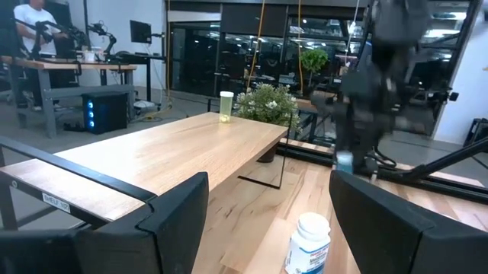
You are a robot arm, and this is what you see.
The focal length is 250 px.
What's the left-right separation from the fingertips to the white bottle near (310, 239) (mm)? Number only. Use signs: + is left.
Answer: -71
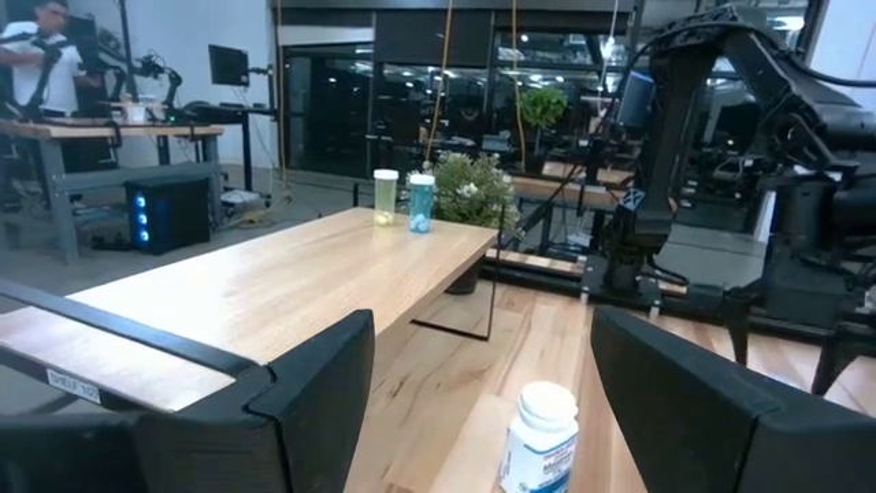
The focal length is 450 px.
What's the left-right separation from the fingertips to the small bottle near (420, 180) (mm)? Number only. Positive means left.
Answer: 35
